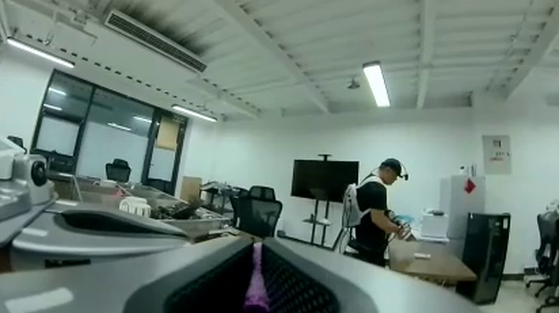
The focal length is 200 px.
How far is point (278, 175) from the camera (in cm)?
434.2
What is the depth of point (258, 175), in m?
4.633
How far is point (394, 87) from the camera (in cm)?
296.5
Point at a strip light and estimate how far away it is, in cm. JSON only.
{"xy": [376, 81], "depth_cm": 221.1}
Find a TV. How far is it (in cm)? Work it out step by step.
Pixel: (322, 179)
Edges: (323, 199), (326, 159)
Size in the image = sqrt((326 - 323)^2 + (199 - 159)^2) = 40 px
Actual size: about 74.4 cm
Distance from the camera = focal length * actual size / size in the image = 200 * 74.4 / 40 = 372.0 cm
